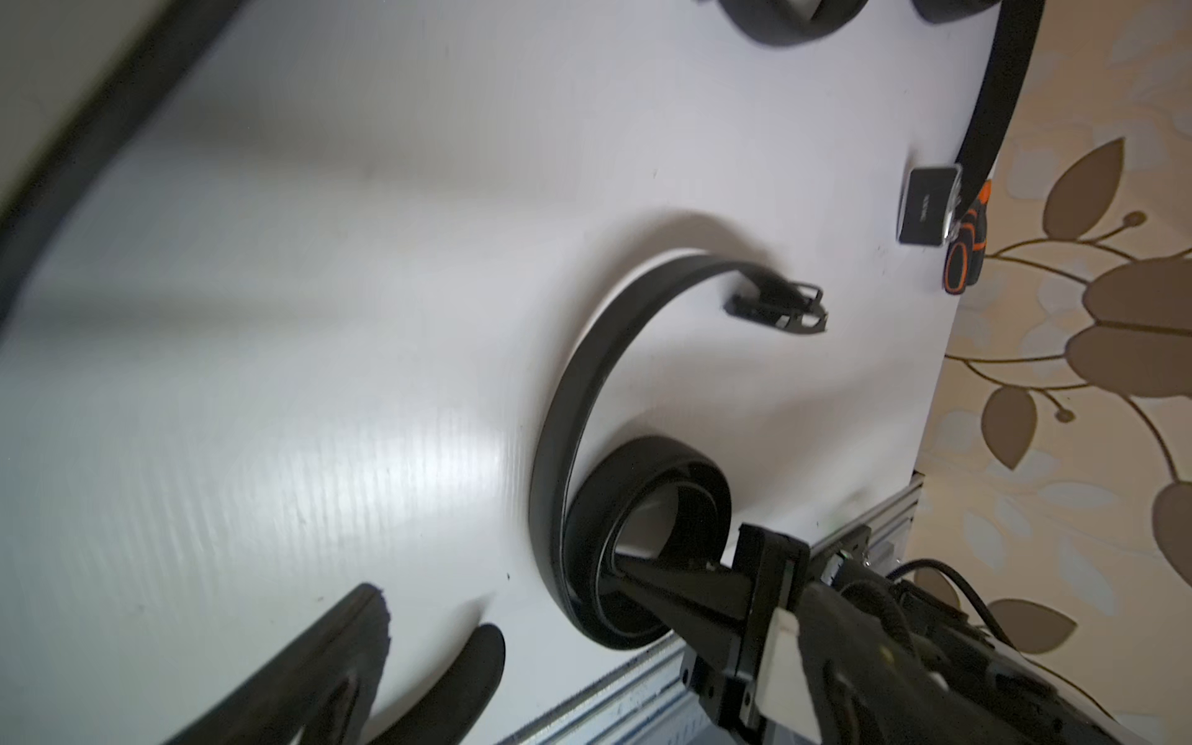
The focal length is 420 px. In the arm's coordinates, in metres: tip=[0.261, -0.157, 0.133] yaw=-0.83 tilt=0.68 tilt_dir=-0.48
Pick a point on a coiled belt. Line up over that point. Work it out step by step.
Coiled belt: at (554, 419)
Where the gripper would land: (435, 435)
Gap right in the image ~ 0.058 m
Gap up in the image ~ -0.004 m
Image right, in the arm's axes = (cos(yaw), sin(yaw)) = (cos(-0.83), sin(-0.83)) = (0.675, -0.738)
Image up, in the arm's axes = (-sin(yaw), cos(yaw)) = (0.738, 0.675)
Move = gap right * image right + gap up * image up = 0.058 * (0.675, -0.738) + (-0.004) * (0.738, 0.675) = (0.036, -0.046) m
New position = tip + move = (0.261, -0.157) + (0.036, -0.046) = (0.297, -0.203) m
Distance to move = sqrt(0.036**2 + (-0.046)**2) = 0.058 m
Lined up already (within 0.02 m)? 0.058 >= 0.02, so no
